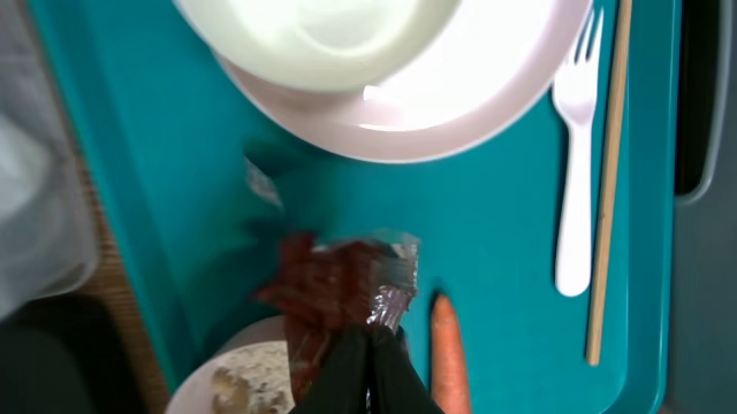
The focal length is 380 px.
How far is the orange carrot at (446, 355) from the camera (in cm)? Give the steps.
Real size ≈ 1.8 cm
Edge pixels: (432, 356), (463, 354)
Apparent size = √((463 - 432)² + (356 - 354)²) = 31 px
Distance = focal length × real size / apparent size = 380 × 1.8 / 31 = 22.1 cm
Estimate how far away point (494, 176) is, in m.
0.21
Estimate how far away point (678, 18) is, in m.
0.19
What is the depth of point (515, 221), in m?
0.22
